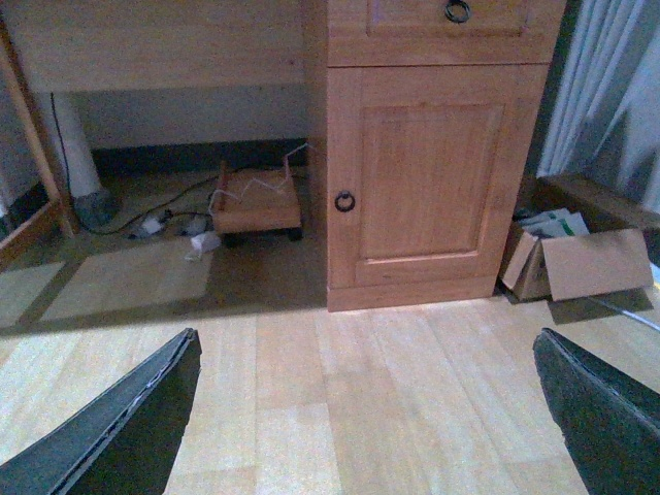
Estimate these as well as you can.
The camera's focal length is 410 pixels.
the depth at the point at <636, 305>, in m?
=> 0.884 metres
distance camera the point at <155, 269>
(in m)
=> 1.134 metres
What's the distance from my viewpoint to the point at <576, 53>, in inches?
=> 39.5 inches
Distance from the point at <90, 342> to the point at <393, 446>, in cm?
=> 67.1 centimetres
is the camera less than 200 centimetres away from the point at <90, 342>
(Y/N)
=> Y
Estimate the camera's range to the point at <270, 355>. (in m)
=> 0.842 metres
